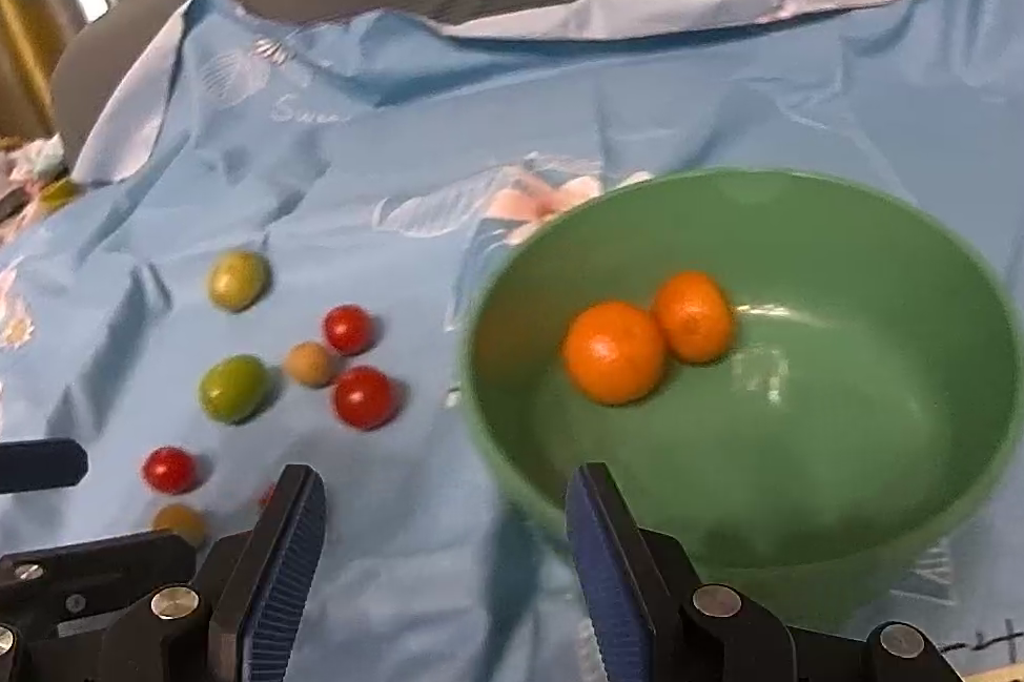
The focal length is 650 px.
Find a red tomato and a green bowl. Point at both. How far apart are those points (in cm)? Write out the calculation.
Red tomato: pixel (363, 399), depth: about 30.3 cm
Green bowl: pixel (860, 414), depth: about 23.3 cm
Offset in the image plane: about 21.5 cm
Depth offset = 30.3 - 23.3 = 7.0 cm
Distance = sqrt(offset in the image plane^2 + depth offset^2) = sqrt(21.5^2 + 7.0^2) = 22.6 cm
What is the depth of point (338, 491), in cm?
28.6
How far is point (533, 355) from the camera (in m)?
0.269
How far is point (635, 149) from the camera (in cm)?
44.1
